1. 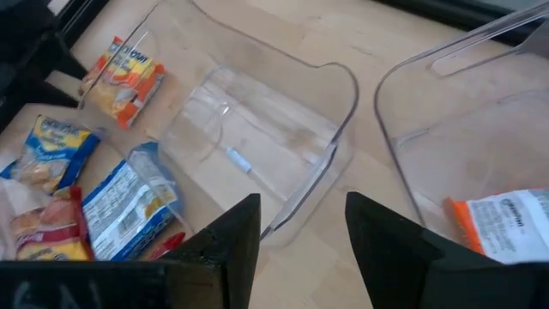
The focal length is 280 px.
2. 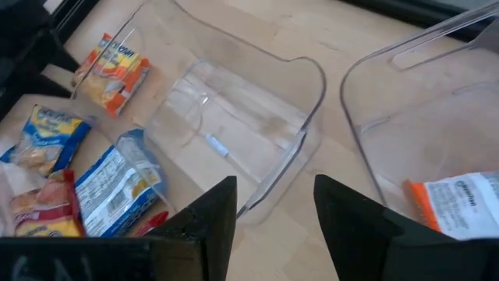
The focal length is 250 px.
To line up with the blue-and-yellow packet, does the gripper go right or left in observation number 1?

Left

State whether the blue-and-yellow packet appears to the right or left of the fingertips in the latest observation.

Left

